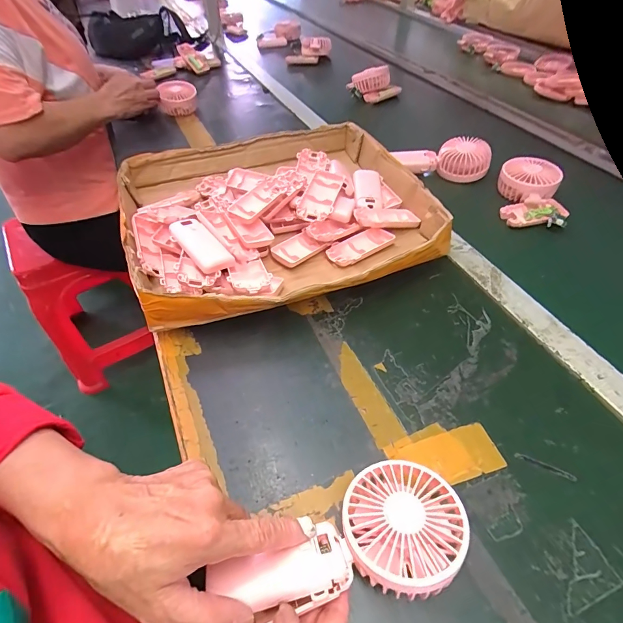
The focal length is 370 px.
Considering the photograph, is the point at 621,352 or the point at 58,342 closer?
the point at 621,352

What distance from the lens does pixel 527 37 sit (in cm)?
104.4

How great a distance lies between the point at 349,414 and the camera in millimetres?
375

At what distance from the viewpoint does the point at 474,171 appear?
62.0cm

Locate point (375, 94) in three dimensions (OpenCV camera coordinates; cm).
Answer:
(14.6, -49.4, 84.5)

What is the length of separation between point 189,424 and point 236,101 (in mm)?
774

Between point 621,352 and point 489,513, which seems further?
point 621,352

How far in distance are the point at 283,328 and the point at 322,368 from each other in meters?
0.072

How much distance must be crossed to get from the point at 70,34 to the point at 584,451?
1.113 m

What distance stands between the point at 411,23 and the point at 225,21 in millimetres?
671

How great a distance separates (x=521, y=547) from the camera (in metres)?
0.297

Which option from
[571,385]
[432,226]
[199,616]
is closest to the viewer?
[199,616]

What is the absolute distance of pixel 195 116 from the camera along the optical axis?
2.667ft

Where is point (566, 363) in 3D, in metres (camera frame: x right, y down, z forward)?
(0.275, 0.057, 0.401)

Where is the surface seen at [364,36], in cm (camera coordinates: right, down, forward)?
(20.3, -105.0, 142.0)

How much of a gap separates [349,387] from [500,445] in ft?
0.496

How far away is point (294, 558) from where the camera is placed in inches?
9.95

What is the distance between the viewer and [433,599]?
0.905ft

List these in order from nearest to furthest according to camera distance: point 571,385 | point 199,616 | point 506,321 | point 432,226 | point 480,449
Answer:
point 199,616, point 480,449, point 571,385, point 506,321, point 432,226

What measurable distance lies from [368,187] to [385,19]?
1.204m

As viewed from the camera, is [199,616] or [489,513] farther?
[489,513]

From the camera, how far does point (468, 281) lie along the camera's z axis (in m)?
0.481

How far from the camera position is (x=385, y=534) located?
26.0 centimetres
